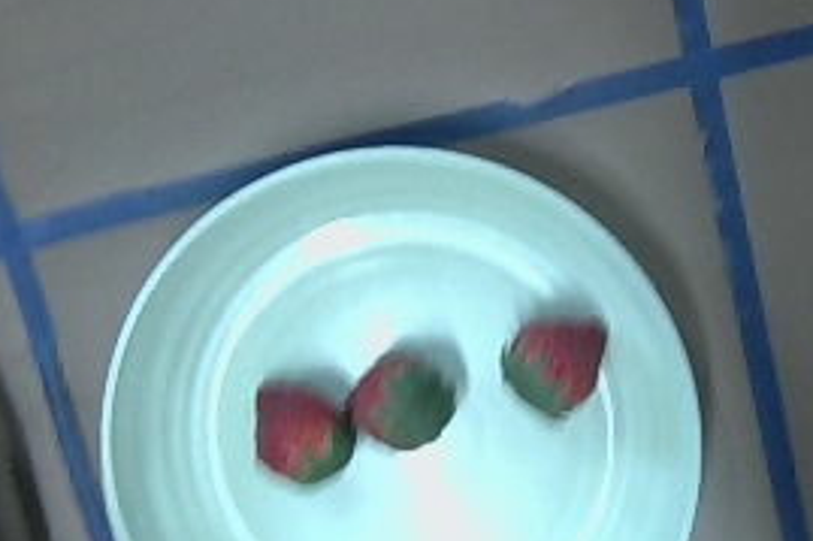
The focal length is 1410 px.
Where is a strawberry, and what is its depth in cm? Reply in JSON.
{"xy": [554, 355], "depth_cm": 44.9}
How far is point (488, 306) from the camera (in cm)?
47.1
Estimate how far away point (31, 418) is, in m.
0.489
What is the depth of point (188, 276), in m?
0.459
